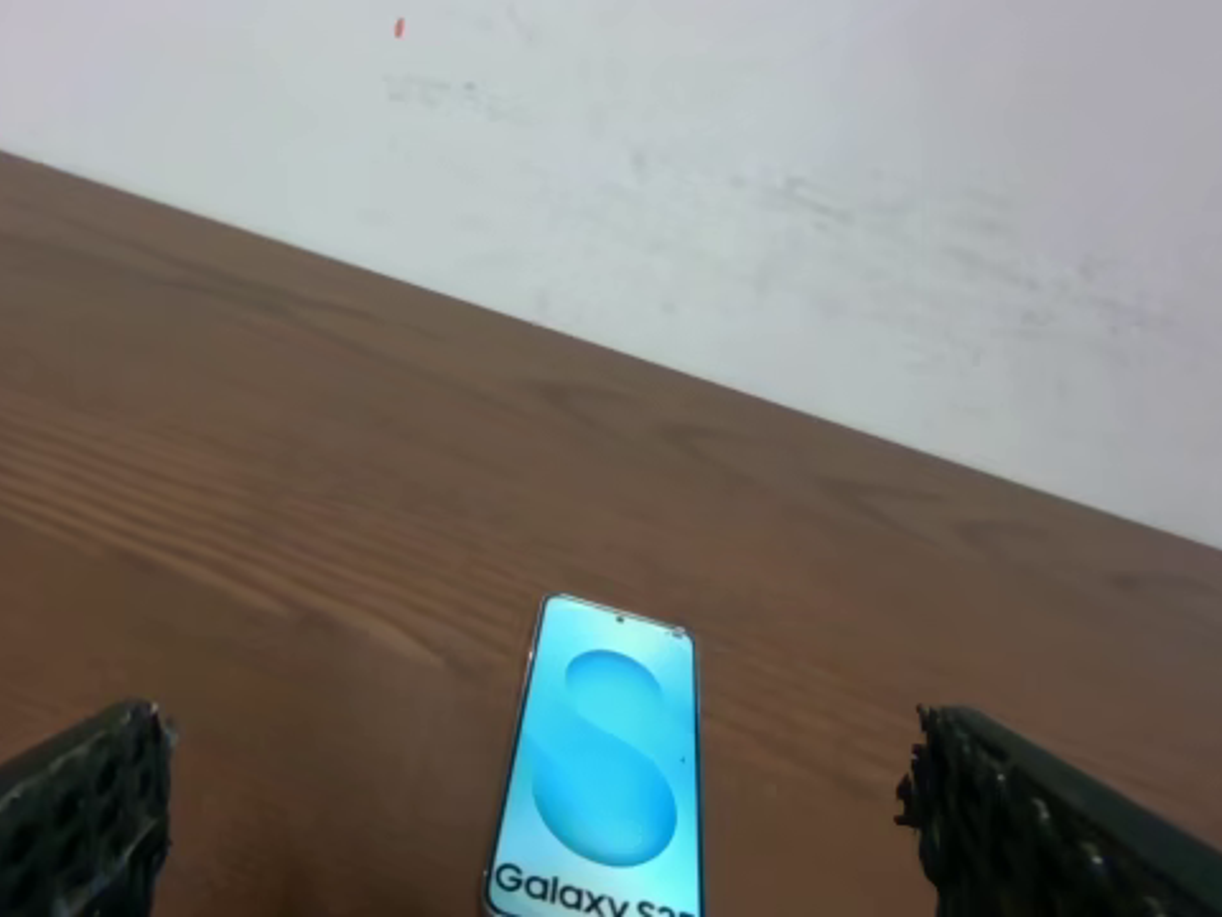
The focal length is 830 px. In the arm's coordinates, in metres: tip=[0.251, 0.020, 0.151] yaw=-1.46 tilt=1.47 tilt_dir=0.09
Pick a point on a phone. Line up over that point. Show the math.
Phone: at (596, 844)
Where the gripper would land: below the image
Gap right in the image ≈ 0.064 m
Gap up in the image ≈ 0.097 m
Image right, in the arm's axes = (cos(yaw), sin(yaw)) = (cos(-1.46), sin(-1.46)) = (0.111, -0.994)
Image up, in the arm's axes = (-sin(yaw), cos(yaw)) = (0.994, 0.111)
Move = gap right × image right + gap up × image up = 0.064 × (0.111, -0.994) + 0.097 × (0.994, 0.111) = (0.104, -0.053) m
Goal = tip + move = (0.251, 0.020) + (0.104, -0.053) = (0.355, -0.033) m
Length of the move = √(0.104² + (-0.053)²) = 0.117 m
Lined up before moving (within 0.02 m)? 0.117 ≥ 0.02, so no
